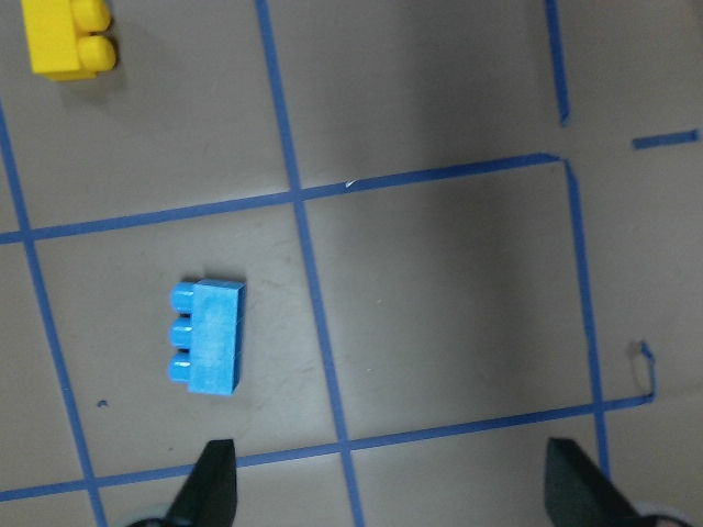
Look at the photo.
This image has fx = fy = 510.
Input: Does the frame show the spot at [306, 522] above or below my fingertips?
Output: In the frame, the spot at [306, 522] is below the fingertips.
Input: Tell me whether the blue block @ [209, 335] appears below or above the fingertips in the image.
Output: In the image, the blue block @ [209, 335] is above the fingertips.
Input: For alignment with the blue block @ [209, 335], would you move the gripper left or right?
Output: It's left for the blue block @ [209, 335].
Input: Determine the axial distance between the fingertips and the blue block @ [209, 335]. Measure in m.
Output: That'd be 0.265 m.
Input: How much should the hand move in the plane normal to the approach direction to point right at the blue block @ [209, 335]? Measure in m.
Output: Move 0.136 m to the left and 0.031 m down.
